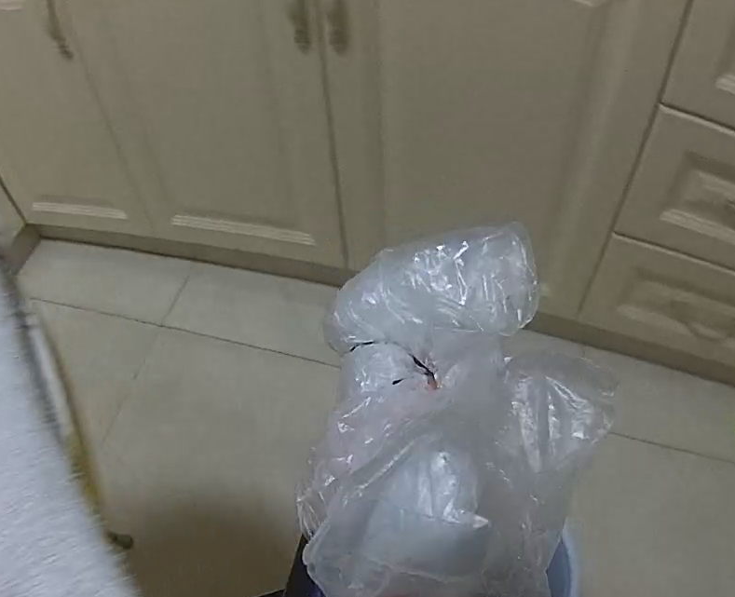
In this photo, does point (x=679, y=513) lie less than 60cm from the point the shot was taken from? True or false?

False

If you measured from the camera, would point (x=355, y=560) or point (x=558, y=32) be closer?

point (x=355, y=560)

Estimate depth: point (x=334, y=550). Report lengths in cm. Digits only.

8.8

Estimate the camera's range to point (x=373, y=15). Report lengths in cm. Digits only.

61.0

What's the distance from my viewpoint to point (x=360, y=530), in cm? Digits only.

8.7

